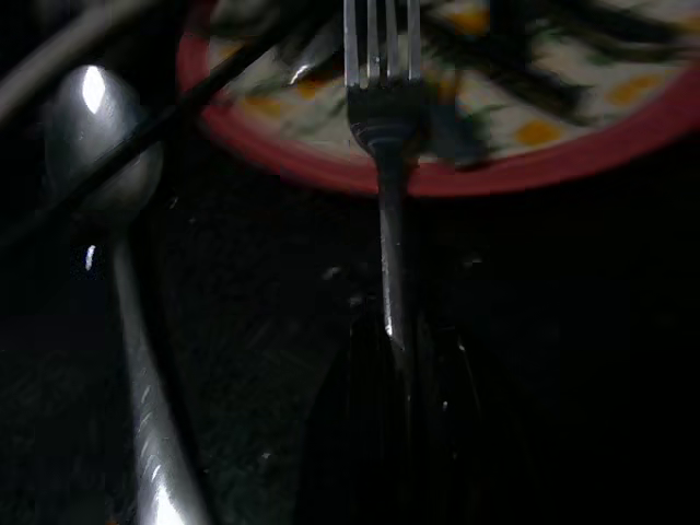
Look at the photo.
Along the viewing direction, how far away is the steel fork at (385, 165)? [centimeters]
12.7 centimeters

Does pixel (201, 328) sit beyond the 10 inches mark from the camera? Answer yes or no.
No

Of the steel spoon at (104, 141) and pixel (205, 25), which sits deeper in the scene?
Pixel (205, 25)

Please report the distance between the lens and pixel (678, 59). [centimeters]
14.0 centimeters

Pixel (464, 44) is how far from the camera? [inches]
6.1 inches

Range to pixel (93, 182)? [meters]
0.142 meters

